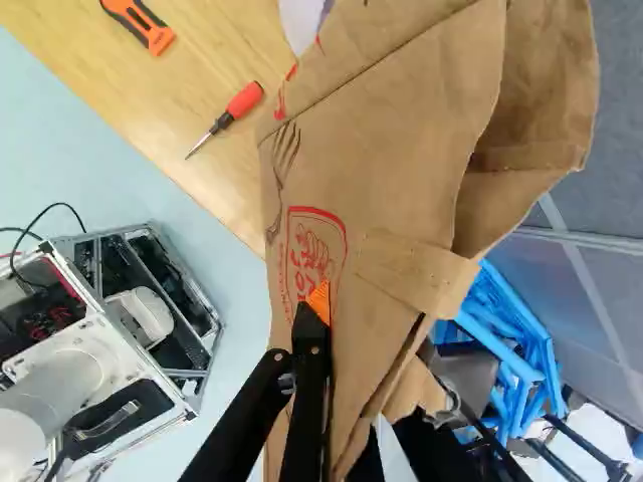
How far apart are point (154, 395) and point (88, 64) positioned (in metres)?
0.731

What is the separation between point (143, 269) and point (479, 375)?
138.8 centimetres

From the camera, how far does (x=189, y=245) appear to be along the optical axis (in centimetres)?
106.3

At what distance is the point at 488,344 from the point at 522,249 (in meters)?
0.409

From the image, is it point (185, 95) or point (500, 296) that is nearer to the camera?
point (185, 95)

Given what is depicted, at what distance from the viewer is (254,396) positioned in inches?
3.97

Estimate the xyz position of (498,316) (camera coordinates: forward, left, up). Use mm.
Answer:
(1287, -909, -355)

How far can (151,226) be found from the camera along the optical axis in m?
0.952

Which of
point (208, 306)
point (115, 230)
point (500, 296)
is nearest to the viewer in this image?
point (115, 230)

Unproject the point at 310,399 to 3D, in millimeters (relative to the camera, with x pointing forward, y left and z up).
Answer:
(100, 8, -62)

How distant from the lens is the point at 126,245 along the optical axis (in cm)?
72.8

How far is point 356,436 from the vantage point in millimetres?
86

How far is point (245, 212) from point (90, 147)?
960 mm

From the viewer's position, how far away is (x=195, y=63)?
367 millimetres

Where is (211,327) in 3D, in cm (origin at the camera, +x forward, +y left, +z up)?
(108.5, 54.4, -34.8)

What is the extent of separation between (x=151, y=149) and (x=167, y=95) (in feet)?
0.284

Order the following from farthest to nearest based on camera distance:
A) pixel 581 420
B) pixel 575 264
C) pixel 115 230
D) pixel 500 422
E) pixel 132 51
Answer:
pixel 581 420, pixel 500 422, pixel 575 264, pixel 115 230, pixel 132 51

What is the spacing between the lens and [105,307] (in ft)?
1.678

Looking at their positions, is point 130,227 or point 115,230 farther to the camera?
point 130,227

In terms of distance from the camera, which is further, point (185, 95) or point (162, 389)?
point (162, 389)

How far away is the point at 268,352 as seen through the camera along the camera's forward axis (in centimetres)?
12.3

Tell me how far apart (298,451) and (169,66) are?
0.510 meters

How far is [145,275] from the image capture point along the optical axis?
0.742 meters
